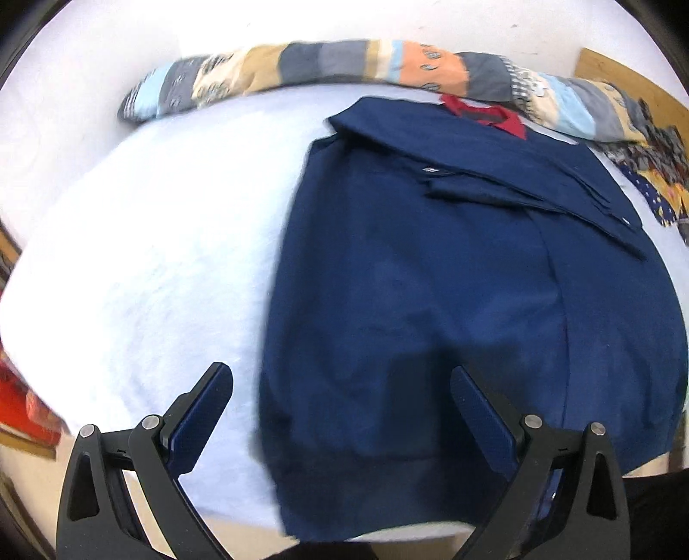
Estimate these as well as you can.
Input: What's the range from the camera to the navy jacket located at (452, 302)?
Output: 0.151m.
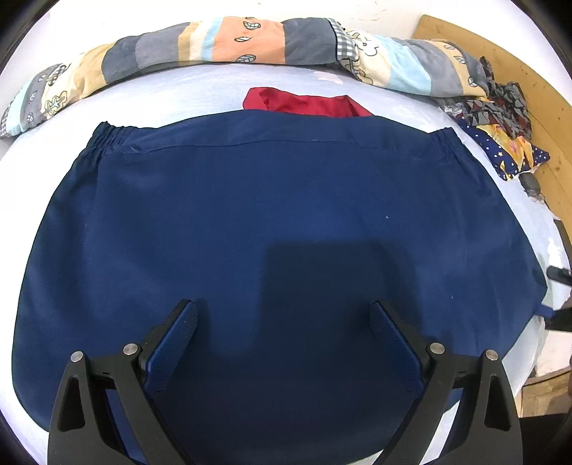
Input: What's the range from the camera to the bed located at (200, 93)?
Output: 0.286m.
